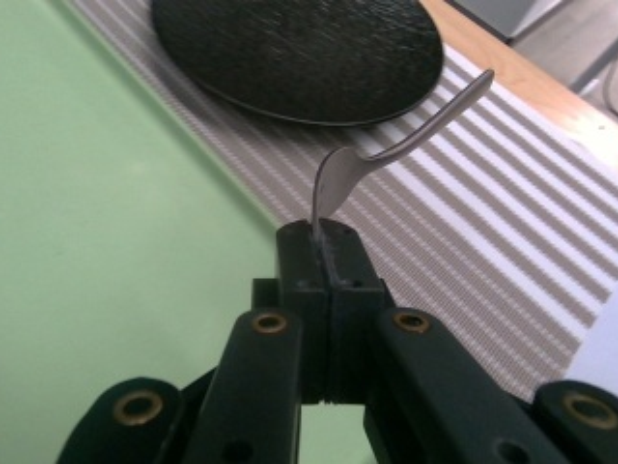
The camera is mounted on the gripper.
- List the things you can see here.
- A gripper, a metal utensil, a dark round plate, a striped mat, a green surface and part of a wooden surface.
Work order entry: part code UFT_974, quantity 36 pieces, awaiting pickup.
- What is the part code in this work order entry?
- UFT_974
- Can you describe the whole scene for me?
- A dark gripper reaches in from the bottom of the picture and holds a metal utensil between its closed fingers. Beyond it, a dark round plate rests on a grey and white striped mat. A plain green surface fills the left side, and some wooden surface shows at the upper right.
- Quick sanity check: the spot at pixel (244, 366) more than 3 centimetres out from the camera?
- Yep
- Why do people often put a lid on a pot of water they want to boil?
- The lid keeps heat and steam in, so the water boils sooner.
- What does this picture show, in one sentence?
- It shows a black gripper holding a metal utensil over a striped mat, with a dark round plate nearby.
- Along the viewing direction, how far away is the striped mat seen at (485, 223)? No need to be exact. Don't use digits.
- Twenty-six centimetres
